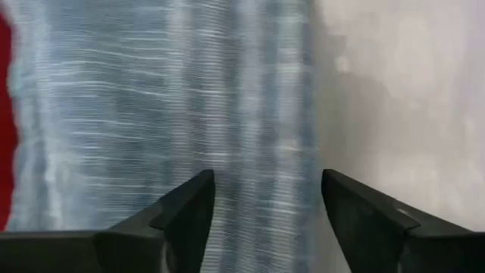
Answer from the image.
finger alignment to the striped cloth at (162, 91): left 4.7 centimetres, then up 3.8 centimetres
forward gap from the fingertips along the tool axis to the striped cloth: 1.4 centimetres
